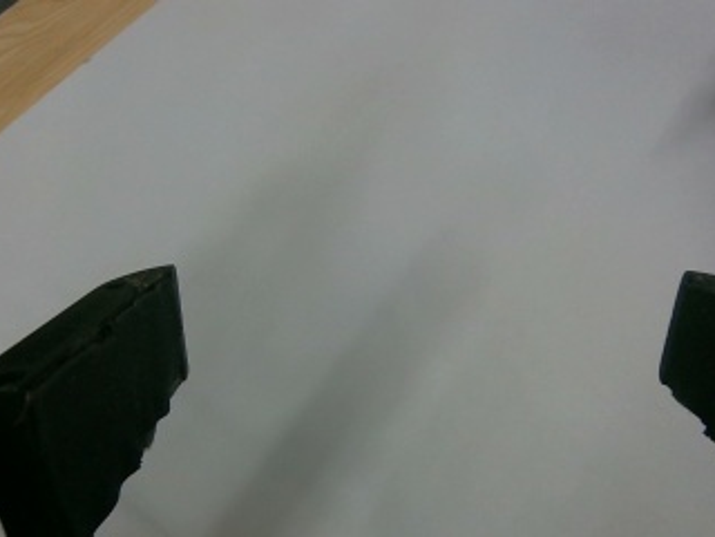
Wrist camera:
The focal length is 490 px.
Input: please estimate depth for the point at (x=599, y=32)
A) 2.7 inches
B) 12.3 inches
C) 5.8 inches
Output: B
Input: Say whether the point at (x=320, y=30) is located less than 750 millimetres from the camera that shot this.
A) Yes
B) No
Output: A
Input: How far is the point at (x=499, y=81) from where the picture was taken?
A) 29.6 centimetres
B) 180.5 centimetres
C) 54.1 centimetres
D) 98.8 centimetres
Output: A
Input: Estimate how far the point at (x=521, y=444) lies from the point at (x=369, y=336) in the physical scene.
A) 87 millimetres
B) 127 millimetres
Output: A
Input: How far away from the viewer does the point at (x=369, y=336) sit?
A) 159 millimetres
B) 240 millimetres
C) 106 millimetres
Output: B
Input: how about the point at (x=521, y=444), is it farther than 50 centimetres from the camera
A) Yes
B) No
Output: B
